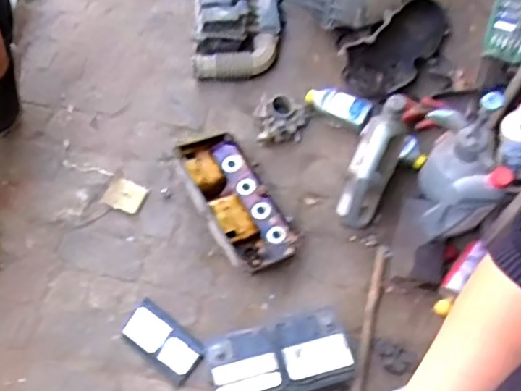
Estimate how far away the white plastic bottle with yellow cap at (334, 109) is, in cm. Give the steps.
Edge pixels: (306, 93), (369, 117)
Real size ≈ 18.4 cm
Size in pixels = √((369 − 306)² + (117 − 93)²) = 67 px
Focal length ≈ 570 px
Depth = focal length × real size / size in pixels = 570 × 18.4 / 67 = 156.5 cm
